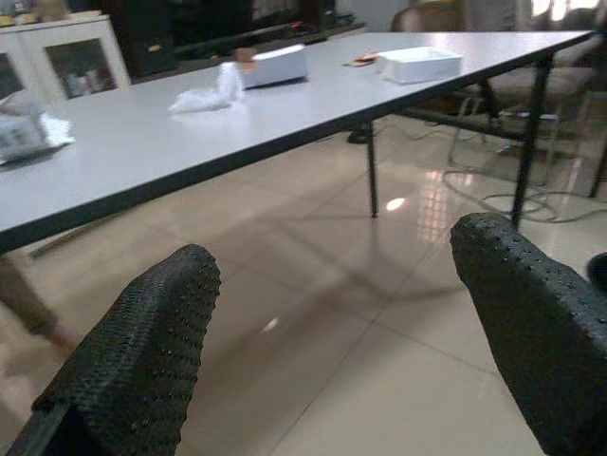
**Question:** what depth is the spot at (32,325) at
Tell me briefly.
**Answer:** Maybe 42 inches.

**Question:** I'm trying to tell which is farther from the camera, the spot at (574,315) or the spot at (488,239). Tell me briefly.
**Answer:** the spot at (488,239)

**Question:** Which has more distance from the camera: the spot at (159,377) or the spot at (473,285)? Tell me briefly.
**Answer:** The spot at (473,285), by depth.

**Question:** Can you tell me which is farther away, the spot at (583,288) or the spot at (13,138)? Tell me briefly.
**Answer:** The spot at (13,138) is further away.

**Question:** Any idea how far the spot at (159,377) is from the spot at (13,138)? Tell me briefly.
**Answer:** They're about 23 inches apart.

